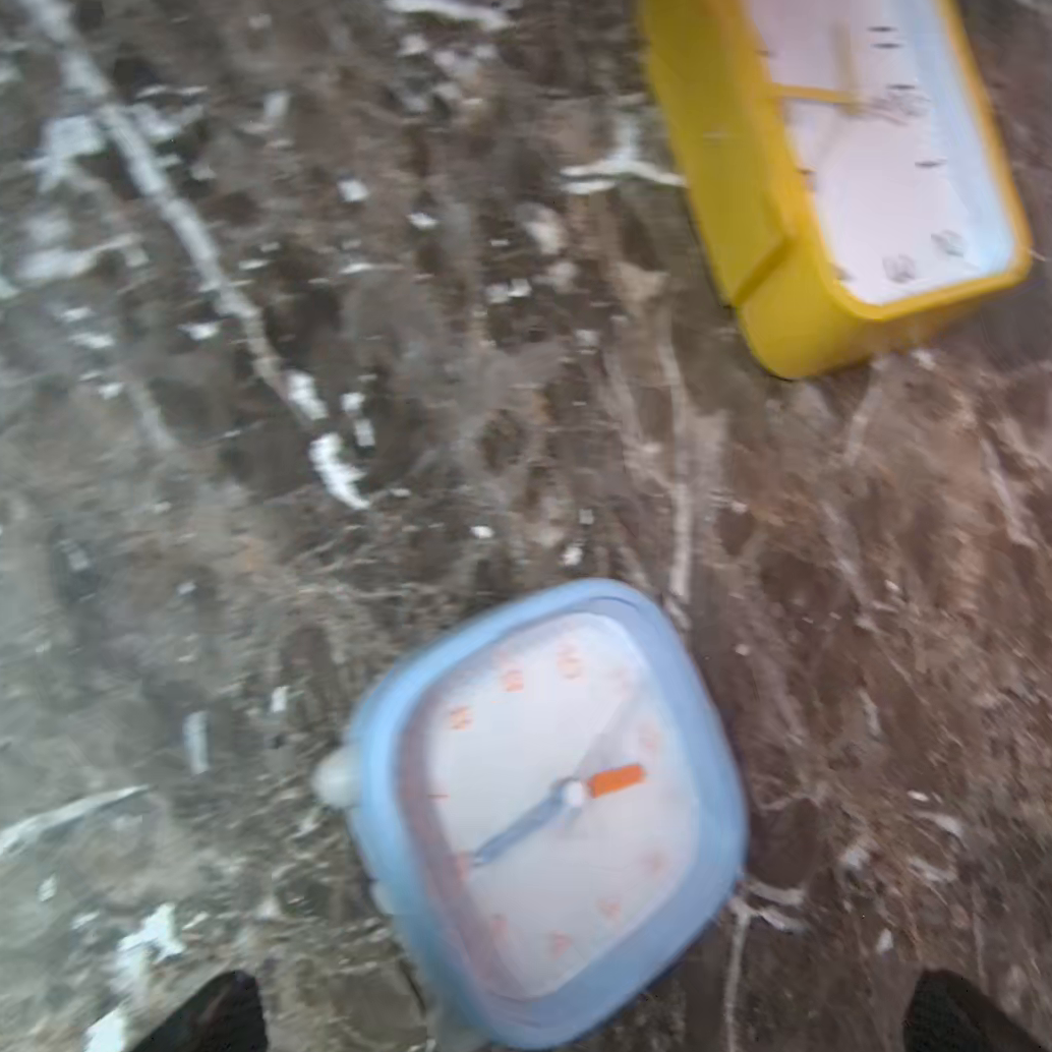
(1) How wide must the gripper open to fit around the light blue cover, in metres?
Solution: 0.09 m
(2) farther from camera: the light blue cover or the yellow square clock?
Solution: The yellow square clock
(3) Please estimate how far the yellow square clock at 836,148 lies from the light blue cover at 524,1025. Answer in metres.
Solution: 0.27 m
